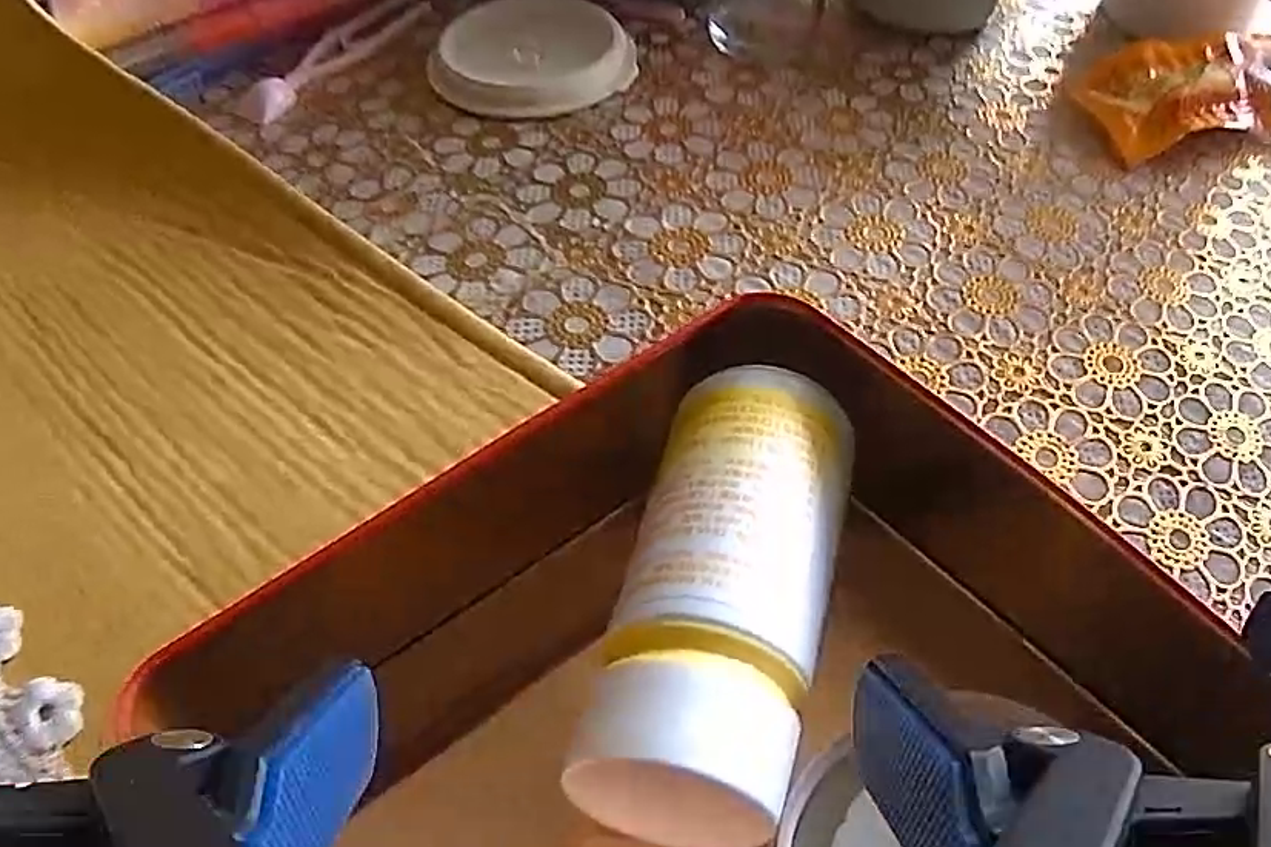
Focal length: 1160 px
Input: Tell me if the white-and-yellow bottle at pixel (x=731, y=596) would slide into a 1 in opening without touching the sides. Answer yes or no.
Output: No
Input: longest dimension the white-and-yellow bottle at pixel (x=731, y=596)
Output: Maybe 4 in.
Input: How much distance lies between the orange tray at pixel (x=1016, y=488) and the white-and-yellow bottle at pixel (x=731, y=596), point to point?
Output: Roughly 3 in.
